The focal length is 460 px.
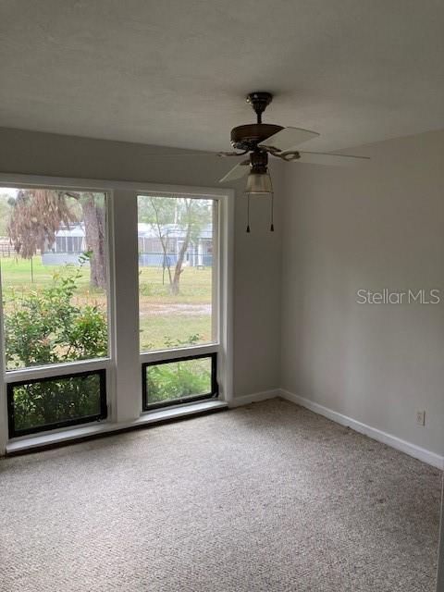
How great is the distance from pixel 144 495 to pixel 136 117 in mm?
2368

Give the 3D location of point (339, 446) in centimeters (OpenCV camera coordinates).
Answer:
(92, 118, 359)

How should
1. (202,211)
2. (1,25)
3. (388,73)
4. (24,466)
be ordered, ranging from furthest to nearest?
(202,211) → (24,466) → (388,73) → (1,25)

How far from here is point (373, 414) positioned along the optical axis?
3.77 metres

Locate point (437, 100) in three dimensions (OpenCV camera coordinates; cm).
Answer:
(116, -105, 246)

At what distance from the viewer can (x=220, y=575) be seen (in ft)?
7.21

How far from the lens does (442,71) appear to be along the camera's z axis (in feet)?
6.72

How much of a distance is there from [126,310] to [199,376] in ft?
3.41

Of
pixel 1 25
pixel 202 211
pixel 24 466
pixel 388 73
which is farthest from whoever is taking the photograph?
pixel 202 211

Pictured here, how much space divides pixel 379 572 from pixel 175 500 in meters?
1.22

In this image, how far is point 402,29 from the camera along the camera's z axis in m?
1.63

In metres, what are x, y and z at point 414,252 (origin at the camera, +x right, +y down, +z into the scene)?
(1.41, -0.32, 3.35)

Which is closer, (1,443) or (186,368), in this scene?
(1,443)

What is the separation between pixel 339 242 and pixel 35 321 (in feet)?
8.51

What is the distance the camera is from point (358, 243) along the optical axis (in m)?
3.79

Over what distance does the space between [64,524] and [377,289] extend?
274 centimetres

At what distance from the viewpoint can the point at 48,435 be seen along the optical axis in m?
3.62

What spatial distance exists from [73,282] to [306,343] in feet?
7.24

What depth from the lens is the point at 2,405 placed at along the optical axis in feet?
11.2

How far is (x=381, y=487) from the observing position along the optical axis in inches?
118

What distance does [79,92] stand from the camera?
7.70ft

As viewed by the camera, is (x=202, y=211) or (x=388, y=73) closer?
(x=388, y=73)

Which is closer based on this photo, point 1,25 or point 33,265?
point 1,25
